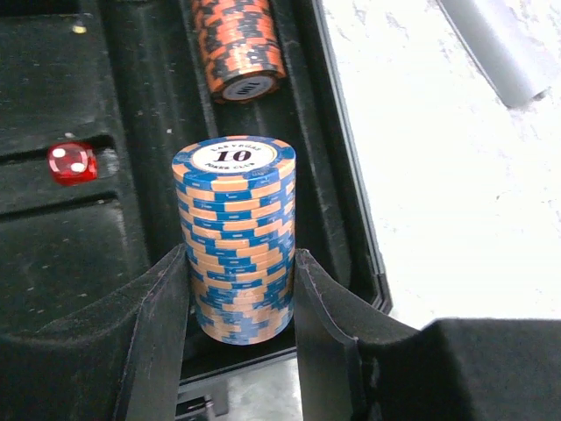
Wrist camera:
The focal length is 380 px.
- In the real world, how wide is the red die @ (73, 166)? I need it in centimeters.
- 2.0 cm
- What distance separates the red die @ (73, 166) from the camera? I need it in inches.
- 7.0 in
